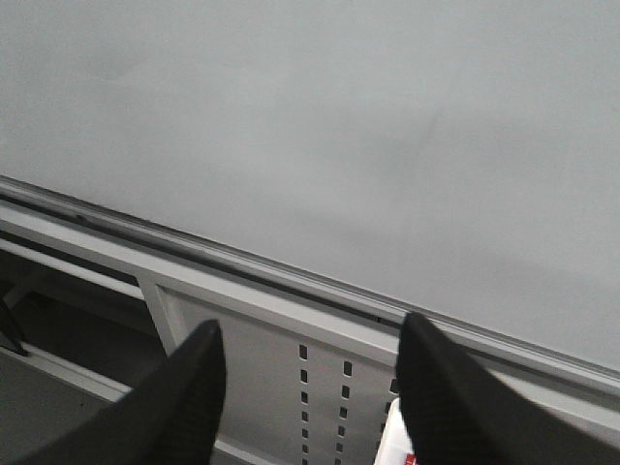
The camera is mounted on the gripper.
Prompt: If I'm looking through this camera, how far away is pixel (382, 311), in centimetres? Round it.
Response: 31

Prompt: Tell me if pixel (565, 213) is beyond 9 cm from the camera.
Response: yes

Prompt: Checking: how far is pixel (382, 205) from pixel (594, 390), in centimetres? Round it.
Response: 18

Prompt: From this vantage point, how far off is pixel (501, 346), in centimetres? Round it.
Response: 29

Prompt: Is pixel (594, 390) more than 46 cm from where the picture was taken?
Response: no

